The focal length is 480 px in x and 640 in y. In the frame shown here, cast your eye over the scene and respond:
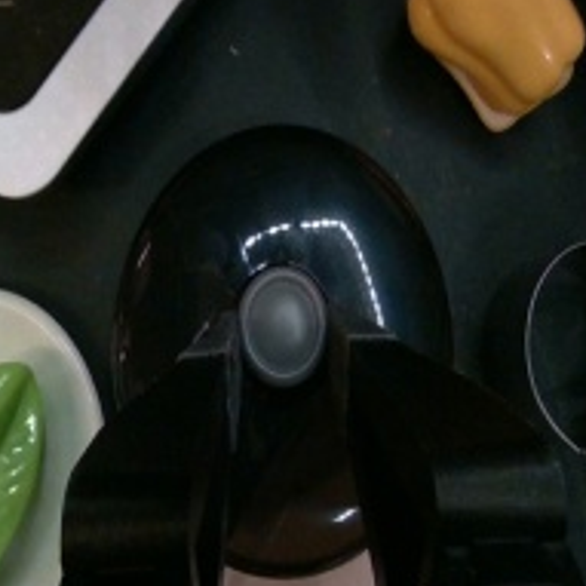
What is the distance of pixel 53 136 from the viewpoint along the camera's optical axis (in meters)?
0.16

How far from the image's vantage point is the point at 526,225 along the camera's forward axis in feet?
0.65

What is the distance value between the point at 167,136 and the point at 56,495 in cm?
11.2

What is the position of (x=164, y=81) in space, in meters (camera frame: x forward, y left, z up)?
(0.193, 0.053, 0.065)

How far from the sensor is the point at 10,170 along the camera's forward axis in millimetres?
156

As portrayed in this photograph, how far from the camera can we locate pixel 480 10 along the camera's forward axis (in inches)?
6.51

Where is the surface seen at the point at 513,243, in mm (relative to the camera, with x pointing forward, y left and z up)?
(198, -88, 15)

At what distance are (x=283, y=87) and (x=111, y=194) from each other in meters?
0.08

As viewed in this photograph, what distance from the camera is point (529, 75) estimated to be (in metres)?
0.17

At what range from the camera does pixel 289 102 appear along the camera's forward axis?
7.73 inches

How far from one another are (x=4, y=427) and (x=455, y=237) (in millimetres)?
176

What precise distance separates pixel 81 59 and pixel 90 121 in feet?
0.06

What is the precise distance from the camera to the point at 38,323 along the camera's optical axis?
174 millimetres

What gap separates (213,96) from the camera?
194 millimetres

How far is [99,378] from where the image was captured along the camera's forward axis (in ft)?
0.59

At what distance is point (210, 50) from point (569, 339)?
0.550 feet

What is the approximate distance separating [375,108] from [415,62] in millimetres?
23

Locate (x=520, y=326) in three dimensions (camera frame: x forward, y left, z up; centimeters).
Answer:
(17.0, -7.7, -0.9)
